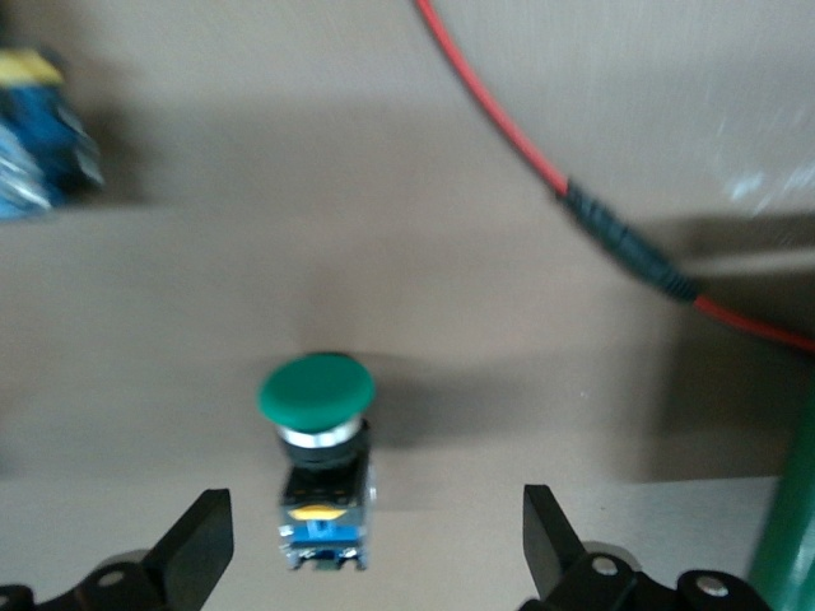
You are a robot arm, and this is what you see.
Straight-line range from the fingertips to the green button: 1.6 inches.
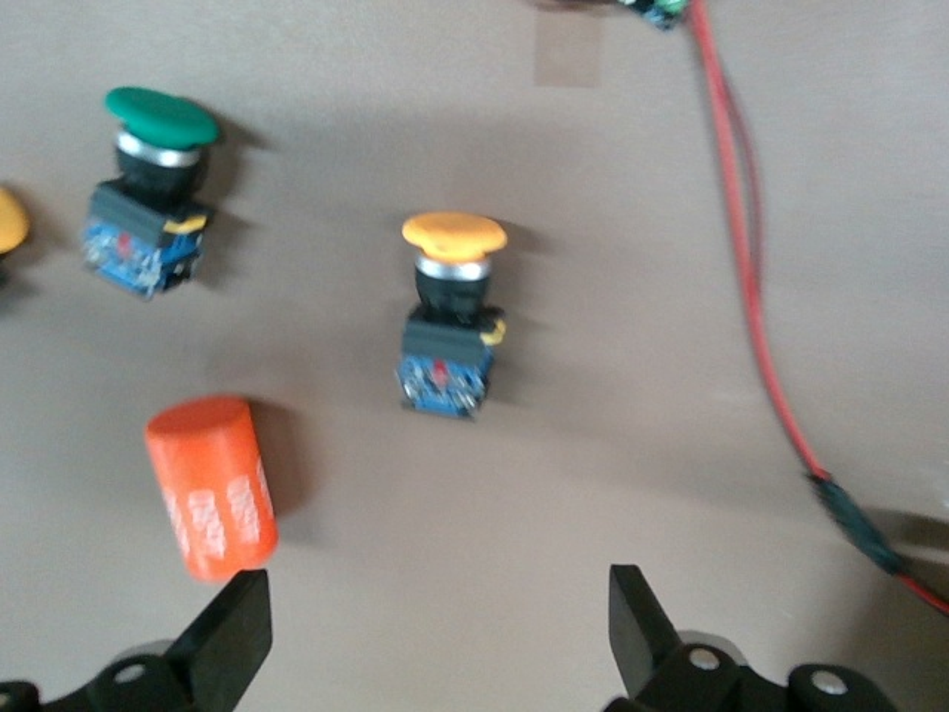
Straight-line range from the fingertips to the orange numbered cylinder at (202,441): 6.0 inches.
